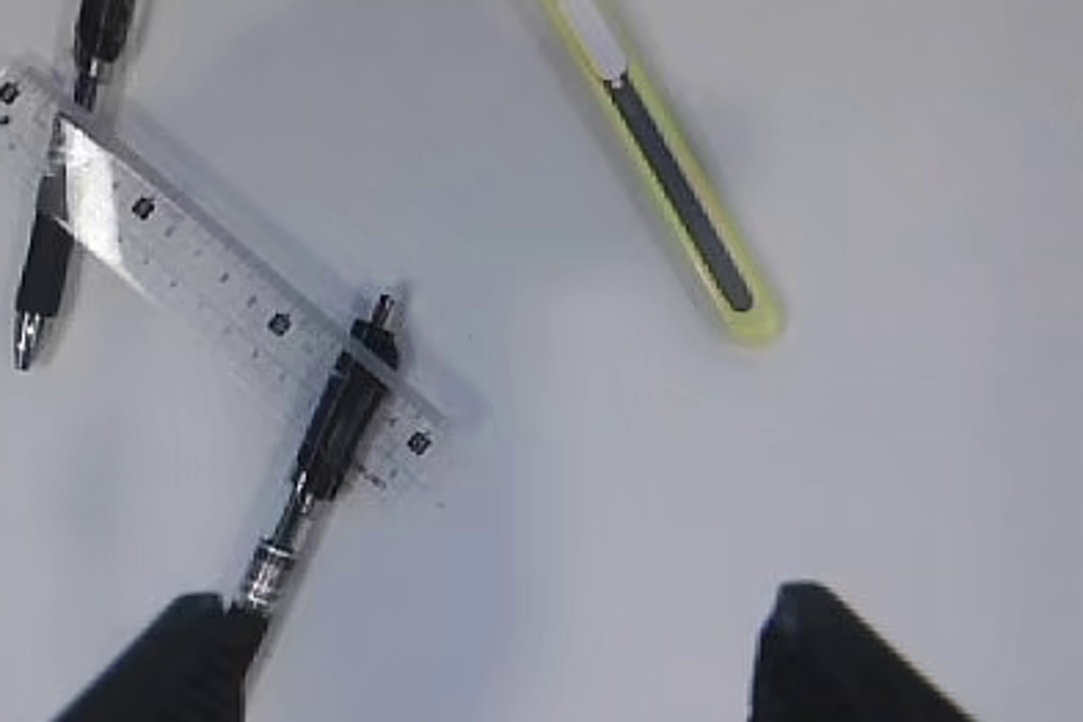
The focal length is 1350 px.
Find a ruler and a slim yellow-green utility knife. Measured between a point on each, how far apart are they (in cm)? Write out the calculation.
Ruler: pixel (128, 216), depth ≈ 37.0 cm
Slim yellow-green utility knife: pixel (687, 202), depth ≈ 35.9 cm
Gap in the image plane ≈ 15.1 cm
Depth gap = 37.0 - 35.9 = 1.1 cm
Distance = sqrt(gap in the image plane^2 + depth gap^2) = sqrt(15.1^2 + 1.1^2) = 15.1 cm
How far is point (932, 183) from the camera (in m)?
0.36
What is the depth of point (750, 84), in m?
0.37
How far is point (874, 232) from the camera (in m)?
0.36
